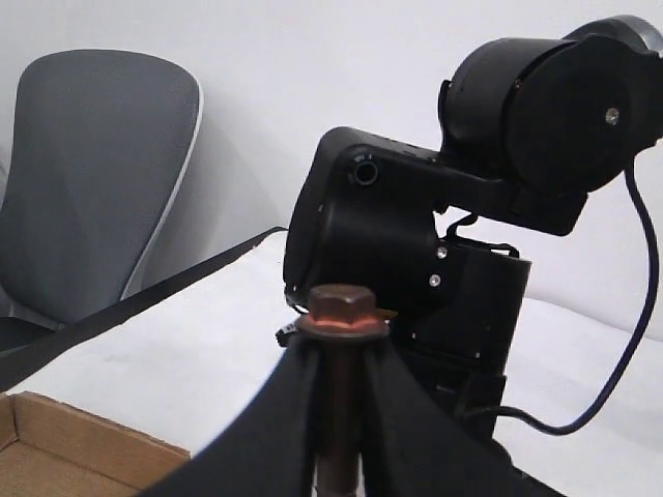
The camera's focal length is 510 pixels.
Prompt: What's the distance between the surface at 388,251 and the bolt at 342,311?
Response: It's about 9.6 cm.

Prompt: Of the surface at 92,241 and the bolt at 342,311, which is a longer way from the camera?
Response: The more distant is the surface at 92,241.

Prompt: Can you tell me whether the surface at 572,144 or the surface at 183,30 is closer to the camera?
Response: Going with the surface at 572,144.

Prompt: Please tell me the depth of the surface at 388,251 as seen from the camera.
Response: About 19.9 cm.

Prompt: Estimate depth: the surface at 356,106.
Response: Roughly 76.7 cm.

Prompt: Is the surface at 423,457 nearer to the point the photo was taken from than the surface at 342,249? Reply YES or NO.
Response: YES

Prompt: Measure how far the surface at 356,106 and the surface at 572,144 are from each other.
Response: Best guess: 59.0 cm.

